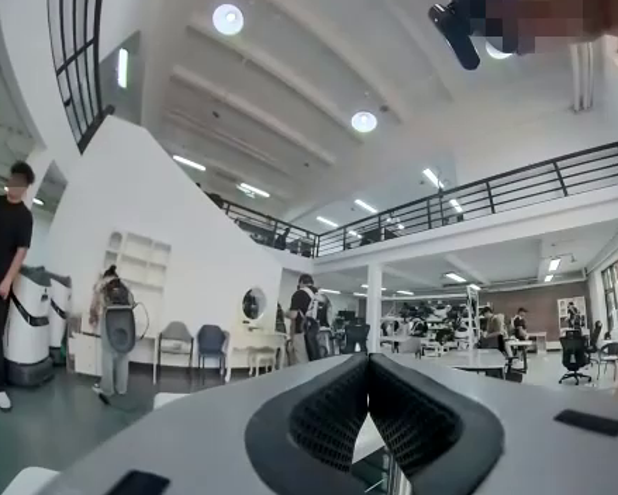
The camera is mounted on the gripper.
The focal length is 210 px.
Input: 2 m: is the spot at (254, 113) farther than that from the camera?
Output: yes
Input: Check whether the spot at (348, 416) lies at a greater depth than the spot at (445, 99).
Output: no
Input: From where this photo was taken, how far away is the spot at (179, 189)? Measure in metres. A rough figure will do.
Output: 3.4 m
